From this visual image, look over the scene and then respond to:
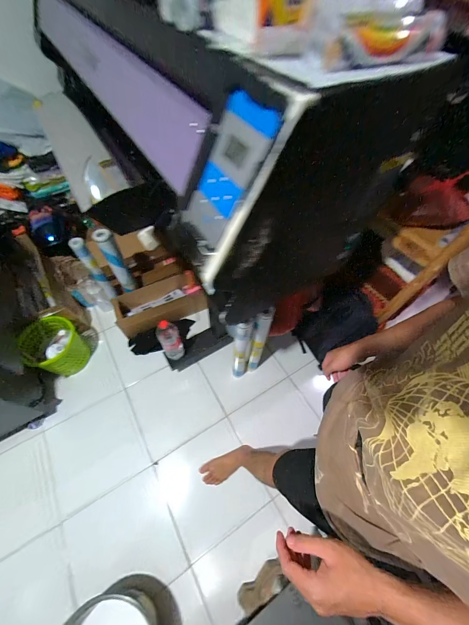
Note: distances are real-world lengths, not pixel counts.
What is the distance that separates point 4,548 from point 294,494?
1.164 metres

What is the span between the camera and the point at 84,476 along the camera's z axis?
1087 mm

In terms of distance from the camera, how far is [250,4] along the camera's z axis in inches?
12.48

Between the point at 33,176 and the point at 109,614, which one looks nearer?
the point at 109,614

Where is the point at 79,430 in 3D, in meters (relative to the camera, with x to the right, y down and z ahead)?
(-0.738, 0.562, 1.171)

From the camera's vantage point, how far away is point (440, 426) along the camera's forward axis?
24.6 cm

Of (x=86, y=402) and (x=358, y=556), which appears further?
(x=86, y=402)

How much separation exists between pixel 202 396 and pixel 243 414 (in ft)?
0.825

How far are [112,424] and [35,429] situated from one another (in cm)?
33.0

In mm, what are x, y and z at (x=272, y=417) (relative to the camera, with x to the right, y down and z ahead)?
(201, 556, 1298)

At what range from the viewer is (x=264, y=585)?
829 mm

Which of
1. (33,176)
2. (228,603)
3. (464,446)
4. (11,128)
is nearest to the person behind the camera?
(464,446)

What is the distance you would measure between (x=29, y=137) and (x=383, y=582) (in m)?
1.756

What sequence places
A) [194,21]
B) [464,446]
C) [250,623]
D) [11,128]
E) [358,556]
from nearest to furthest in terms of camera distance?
[464,446]
[358,556]
[194,21]
[250,623]
[11,128]

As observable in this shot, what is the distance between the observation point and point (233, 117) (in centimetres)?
33.9

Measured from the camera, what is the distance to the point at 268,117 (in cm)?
30.2

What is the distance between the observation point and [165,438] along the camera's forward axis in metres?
1.256

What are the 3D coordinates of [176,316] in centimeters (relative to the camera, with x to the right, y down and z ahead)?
(-33.5, 2.4, 142.8)

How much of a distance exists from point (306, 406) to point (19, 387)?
4.369 feet

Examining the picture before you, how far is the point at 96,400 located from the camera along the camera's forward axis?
123.6 cm

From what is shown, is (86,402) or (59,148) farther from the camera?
(86,402)

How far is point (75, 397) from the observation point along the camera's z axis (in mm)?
1227

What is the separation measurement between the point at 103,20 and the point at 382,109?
2.430ft
